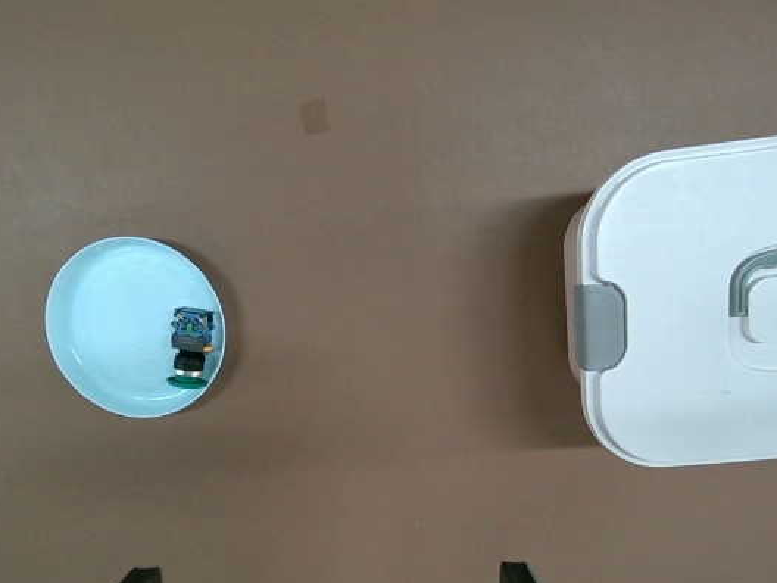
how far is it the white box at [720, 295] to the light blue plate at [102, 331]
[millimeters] Close to 564 millimeters.
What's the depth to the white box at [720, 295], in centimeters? Close to 41 centimeters.
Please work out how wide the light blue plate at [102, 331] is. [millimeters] About 187 millimeters across.
